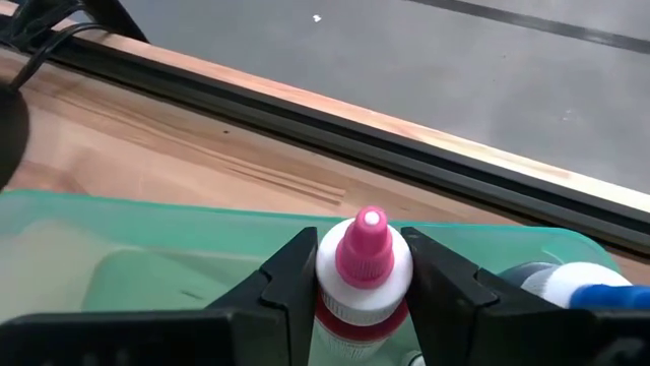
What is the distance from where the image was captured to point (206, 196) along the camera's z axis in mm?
207

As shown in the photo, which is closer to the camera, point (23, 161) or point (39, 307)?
point (39, 307)

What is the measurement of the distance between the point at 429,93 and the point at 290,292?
129.0 centimetres

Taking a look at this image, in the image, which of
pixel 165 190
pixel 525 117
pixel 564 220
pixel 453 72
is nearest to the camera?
pixel 564 220

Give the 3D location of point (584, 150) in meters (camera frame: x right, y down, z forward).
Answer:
(0.873, -0.115, 1.113)

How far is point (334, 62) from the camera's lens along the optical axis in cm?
132.4

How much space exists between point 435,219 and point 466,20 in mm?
1468

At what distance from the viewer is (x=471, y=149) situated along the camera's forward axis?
19.7 cm

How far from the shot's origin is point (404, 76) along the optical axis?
1.276 meters

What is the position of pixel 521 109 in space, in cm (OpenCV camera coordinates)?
(70.0, -27.4, 118.8)

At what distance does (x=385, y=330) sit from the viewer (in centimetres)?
9.4

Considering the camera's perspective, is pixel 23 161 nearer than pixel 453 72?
Yes

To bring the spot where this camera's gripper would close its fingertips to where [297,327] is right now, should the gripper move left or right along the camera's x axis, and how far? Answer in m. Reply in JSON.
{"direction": "left", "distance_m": 0.017}

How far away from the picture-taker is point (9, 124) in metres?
0.219

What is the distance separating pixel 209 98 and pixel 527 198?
205 millimetres

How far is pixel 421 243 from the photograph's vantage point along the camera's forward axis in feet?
0.295

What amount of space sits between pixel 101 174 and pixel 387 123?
19.3 cm

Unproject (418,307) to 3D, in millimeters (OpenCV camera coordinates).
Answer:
(23, 32, 85)

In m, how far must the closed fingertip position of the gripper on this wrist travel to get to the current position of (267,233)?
0.100

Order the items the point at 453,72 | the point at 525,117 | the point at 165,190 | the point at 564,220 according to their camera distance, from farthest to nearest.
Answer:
1. the point at 453,72
2. the point at 525,117
3. the point at 165,190
4. the point at 564,220

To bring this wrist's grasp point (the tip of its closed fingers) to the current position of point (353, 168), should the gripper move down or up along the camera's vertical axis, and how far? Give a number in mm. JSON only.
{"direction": "up", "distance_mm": 29}

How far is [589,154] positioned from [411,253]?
1340 mm

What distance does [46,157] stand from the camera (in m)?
0.225

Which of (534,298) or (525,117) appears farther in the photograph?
(525,117)

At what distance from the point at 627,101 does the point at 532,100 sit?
327 millimetres

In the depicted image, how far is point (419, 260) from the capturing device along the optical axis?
3.30 inches

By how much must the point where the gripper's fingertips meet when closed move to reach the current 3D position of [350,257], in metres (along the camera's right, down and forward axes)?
(-0.005, -0.001, -0.029)
